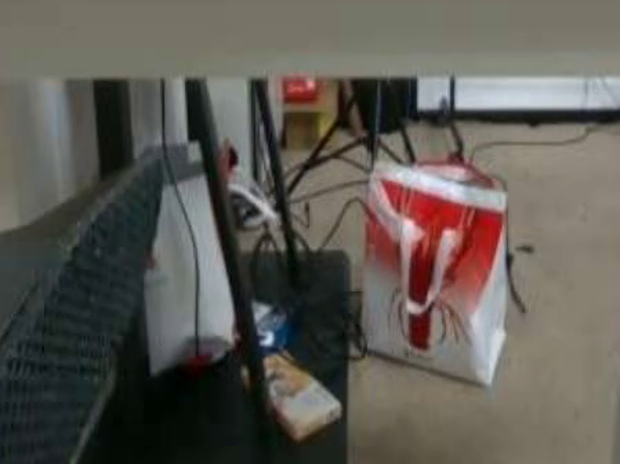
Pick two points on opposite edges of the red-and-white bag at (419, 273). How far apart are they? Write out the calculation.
Real size ≈ 29.7 cm
Opposite edges: (365, 273), (506, 273)
Apparent size = 506 − 365 = 141 px
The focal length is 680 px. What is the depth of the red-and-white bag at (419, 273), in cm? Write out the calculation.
Distance from the camera = focal length × real size / apparent size = 680 × 29.7 / 141 = 143.2 cm
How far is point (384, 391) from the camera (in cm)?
138.3
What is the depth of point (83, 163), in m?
1.088
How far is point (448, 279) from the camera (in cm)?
135.8
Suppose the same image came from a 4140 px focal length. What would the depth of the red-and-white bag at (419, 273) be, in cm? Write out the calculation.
Distance from the camera = focal length × real size / apparent size = 4140 × 29.7 / 141 = 872.0 cm
